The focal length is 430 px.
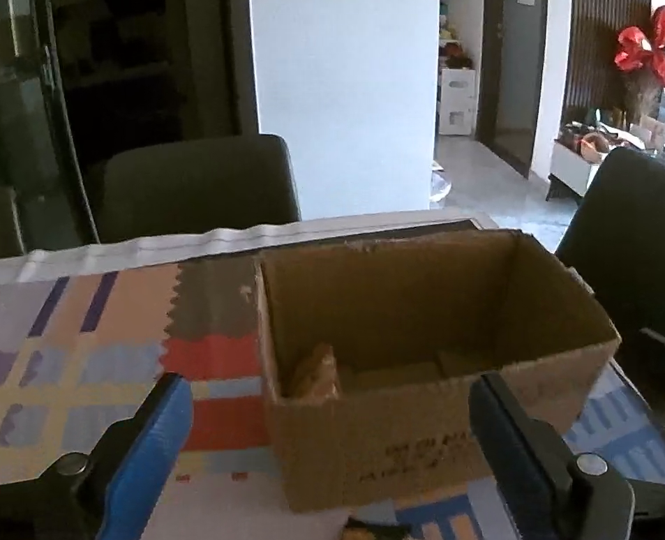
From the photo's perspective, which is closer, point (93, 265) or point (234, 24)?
point (93, 265)

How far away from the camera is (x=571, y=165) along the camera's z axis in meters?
2.11

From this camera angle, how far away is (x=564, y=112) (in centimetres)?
214.1

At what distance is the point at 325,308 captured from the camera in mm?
357

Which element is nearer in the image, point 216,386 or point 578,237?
point 216,386

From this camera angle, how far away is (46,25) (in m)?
1.06

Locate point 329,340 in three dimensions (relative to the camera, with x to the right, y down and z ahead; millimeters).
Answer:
(-3, 62, 379)

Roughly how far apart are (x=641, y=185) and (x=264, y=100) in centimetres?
107.4

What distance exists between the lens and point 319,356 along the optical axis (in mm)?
359

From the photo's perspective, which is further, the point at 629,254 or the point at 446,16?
the point at 446,16

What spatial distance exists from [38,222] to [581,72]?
289.3 centimetres

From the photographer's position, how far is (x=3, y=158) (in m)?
1.31

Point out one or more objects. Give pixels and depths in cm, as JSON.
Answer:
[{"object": "open cardboard box", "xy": [448, 440], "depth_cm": 25.3}, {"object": "tan biscuit packet", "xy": [313, 374], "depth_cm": 35.0}]

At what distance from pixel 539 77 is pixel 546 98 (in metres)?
0.15

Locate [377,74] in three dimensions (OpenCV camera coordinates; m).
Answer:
(0.145, -0.623, 1.264)

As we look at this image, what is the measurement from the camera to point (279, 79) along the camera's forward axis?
123.2 centimetres

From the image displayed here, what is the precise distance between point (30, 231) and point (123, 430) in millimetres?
1909

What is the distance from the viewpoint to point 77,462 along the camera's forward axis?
0.07 meters
